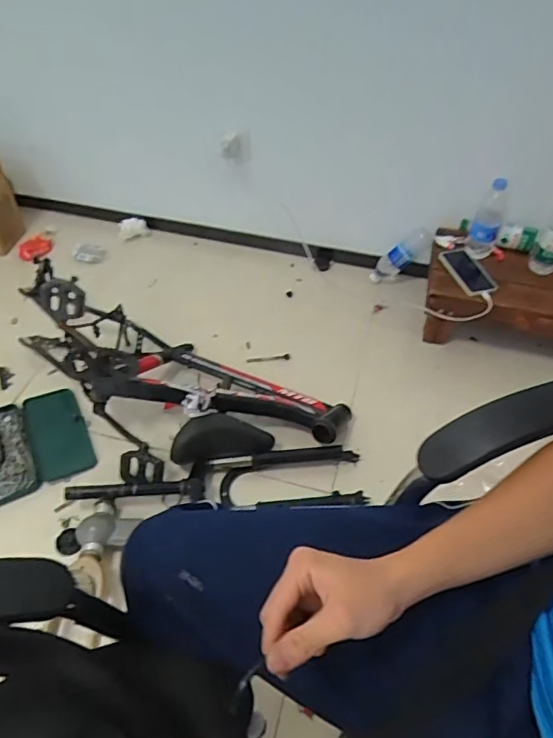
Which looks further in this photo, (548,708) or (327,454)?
(327,454)

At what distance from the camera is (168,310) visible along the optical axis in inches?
60.95

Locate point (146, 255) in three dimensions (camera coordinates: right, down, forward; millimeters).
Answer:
(-426, -370, 1669)

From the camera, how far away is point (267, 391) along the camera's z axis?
4.005 feet

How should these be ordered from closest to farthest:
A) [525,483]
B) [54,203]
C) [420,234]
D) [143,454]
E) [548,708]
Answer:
[548,708] → [525,483] → [143,454] → [420,234] → [54,203]

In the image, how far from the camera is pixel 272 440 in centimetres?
113.1

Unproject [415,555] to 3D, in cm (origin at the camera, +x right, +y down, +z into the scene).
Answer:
(11.0, 14.8, 40.3)

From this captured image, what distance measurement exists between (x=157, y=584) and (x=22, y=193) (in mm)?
1565

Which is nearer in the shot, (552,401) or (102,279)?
(552,401)

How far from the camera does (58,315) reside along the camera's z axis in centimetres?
110.7

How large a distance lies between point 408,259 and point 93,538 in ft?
3.669

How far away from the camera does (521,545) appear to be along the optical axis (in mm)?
409

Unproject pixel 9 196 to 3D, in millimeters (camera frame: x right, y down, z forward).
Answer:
(-789, -511, 1508)

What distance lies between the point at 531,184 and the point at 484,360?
0.451 meters

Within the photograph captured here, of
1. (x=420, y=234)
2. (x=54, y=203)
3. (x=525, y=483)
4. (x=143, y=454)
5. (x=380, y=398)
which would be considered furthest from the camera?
(x=54, y=203)

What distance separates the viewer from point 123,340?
4.300 ft

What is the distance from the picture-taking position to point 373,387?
1302 millimetres

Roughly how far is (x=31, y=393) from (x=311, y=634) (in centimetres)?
112.2

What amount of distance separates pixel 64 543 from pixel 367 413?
724mm

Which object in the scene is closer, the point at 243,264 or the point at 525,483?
the point at 525,483

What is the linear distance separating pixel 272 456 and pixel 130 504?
1.031 feet

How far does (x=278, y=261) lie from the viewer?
161.7cm

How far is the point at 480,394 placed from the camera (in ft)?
4.233
